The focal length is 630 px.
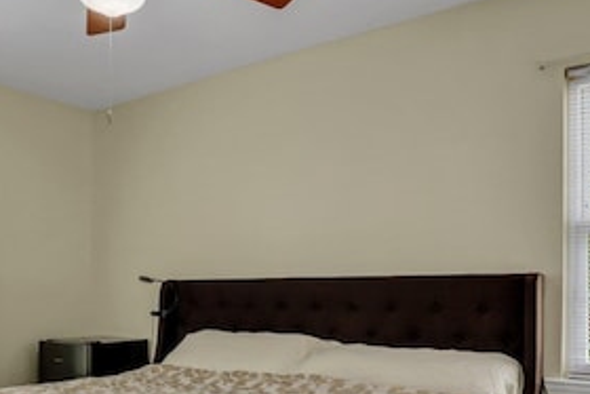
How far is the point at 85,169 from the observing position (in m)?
4.58

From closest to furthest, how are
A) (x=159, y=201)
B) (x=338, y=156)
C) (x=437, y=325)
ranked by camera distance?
(x=437, y=325) < (x=338, y=156) < (x=159, y=201)

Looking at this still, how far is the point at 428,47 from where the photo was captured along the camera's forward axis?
3.36m

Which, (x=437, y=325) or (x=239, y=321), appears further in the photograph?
(x=239, y=321)

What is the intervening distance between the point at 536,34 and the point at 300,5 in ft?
3.42

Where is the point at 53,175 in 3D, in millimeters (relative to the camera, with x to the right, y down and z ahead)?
(-1697, -149, 4320)

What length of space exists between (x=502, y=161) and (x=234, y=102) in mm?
1622

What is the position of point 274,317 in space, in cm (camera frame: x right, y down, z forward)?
(-12, 67, 346)

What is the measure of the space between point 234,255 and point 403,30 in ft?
4.96

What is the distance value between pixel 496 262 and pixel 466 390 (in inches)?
28.8

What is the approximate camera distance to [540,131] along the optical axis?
9.96 feet

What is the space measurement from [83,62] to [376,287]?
83.7 inches

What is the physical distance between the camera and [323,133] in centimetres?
361

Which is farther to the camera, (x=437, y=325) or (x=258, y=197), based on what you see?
(x=258, y=197)

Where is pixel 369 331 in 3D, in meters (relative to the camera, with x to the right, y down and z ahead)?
(0.36, 0.67, 3.16)

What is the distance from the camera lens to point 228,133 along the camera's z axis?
3.98 meters

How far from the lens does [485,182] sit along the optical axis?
123 inches

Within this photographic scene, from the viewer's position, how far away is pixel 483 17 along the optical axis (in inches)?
128

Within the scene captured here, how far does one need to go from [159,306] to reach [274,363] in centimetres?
129

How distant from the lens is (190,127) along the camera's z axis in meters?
4.16

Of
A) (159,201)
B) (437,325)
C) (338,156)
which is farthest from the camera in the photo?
(159,201)

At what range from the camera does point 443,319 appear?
3006 millimetres
